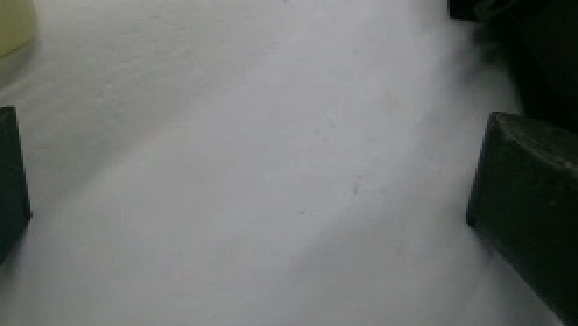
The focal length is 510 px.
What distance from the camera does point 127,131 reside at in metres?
0.103

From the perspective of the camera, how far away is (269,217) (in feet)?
0.327

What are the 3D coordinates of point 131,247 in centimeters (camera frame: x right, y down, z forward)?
(-3.0, 1.6, 9.3)

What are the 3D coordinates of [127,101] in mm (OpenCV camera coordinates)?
(-35, -13, 106)

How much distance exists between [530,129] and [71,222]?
8.3cm

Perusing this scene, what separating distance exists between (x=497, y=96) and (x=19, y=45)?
10.8 cm

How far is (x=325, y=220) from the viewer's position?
0.101m

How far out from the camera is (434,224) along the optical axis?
0.342ft

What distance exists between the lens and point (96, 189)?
3.82 inches

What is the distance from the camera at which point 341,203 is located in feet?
0.338

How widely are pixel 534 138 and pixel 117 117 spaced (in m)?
0.077

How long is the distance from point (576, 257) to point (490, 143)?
0.023 m

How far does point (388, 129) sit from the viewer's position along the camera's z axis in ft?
0.367

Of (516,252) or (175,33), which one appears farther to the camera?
(175,33)

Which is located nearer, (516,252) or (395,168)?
(516,252)

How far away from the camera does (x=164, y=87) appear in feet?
0.356

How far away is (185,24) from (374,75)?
45 millimetres

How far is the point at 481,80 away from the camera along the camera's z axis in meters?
0.121

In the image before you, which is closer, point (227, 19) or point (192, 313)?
point (192, 313)

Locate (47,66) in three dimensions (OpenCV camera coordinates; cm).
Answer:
(-5.4, -2.2, 10.7)
